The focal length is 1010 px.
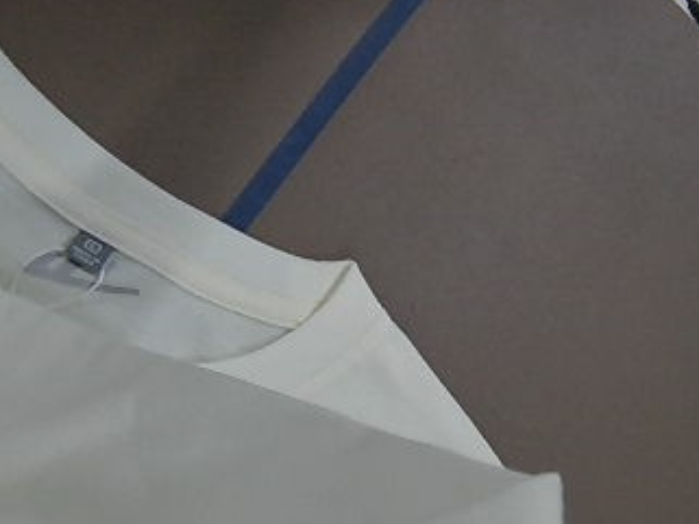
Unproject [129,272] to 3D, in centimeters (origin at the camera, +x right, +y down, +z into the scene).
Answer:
(-7.9, 0.4, 37.6)

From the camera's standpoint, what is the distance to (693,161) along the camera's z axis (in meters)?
0.458

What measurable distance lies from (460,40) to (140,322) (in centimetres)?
17.5

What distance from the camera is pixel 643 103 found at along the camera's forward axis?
1.482ft

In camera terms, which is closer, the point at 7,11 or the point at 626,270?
the point at 7,11

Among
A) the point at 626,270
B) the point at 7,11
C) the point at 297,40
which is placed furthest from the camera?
the point at 626,270

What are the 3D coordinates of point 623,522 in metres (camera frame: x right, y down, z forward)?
(0.122, 0.116, 0.434)

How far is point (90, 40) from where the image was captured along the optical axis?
15.00 inches

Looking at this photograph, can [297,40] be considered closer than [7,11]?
No

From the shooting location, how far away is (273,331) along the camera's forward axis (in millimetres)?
392

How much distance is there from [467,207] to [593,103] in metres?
0.079

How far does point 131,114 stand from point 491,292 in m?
0.158

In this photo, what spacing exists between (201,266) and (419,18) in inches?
5.36

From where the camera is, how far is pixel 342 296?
0.398 m

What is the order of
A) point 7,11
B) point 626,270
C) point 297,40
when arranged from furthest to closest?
point 626,270 > point 297,40 > point 7,11

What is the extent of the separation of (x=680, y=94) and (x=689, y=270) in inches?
3.19

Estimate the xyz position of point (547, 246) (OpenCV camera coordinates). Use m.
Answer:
(0.085, -0.007, 0.432)

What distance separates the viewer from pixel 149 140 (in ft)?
1.262

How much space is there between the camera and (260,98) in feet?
1.306

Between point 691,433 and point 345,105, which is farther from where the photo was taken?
point 691,433

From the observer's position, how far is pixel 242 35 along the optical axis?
15.67 inches

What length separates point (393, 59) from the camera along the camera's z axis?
16.39 inches

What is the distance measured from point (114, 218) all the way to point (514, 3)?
19.1cm
